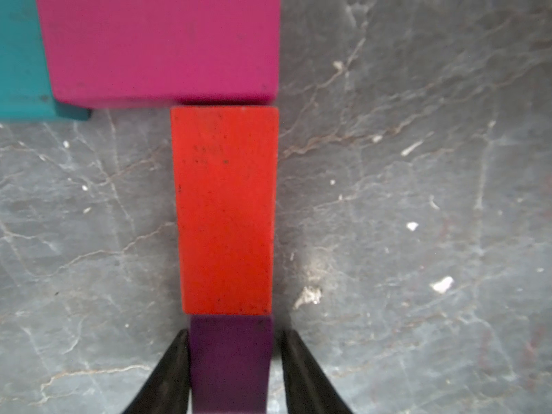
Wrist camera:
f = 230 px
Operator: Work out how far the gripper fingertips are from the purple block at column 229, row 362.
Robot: Roughly 0.6 inches.
